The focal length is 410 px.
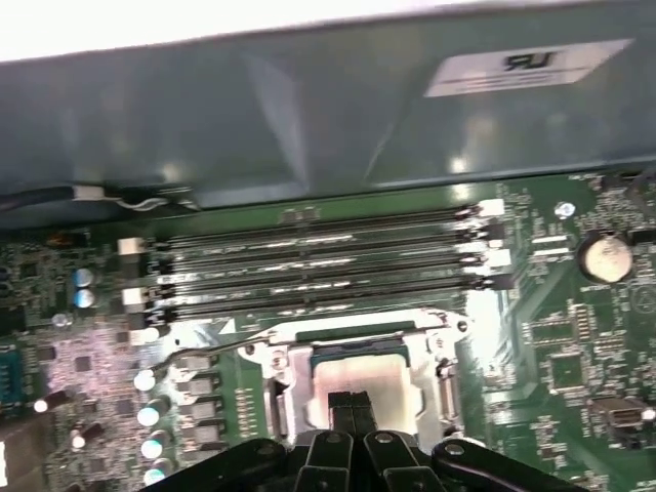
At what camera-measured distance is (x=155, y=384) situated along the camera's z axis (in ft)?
0.575

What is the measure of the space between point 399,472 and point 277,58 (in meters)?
0.090

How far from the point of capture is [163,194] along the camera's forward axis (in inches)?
6.11

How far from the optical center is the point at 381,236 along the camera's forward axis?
17.9 cm

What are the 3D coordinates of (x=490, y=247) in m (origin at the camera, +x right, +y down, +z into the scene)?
(0.067, -0.001, 0.166)

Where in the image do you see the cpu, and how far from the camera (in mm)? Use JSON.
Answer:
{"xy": [361, 372], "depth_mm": 171}

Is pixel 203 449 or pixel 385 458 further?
pixel 203 449

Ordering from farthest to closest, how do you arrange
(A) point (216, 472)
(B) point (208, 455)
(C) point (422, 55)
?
(B) point (208, 455), (A) point (216, 472), (C) point (422, 55)

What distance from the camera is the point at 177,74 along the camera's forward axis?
6.6 centimetres

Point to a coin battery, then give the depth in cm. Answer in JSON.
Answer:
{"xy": [605, 257], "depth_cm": 17.6}

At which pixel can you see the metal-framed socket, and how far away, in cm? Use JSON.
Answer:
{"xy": [275, 384], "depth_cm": 17.5}

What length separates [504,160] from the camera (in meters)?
0.151

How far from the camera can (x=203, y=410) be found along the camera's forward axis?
17.2 cm

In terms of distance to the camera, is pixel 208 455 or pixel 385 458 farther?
pixel 208 455

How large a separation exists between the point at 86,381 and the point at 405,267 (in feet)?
0.492

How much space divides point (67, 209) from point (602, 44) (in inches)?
6.66

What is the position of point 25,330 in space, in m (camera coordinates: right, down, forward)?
(-0.133, 0.036, 0.178)

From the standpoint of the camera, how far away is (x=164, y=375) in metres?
0.178

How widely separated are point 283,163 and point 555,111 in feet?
0.245

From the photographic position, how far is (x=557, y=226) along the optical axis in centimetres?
18.2
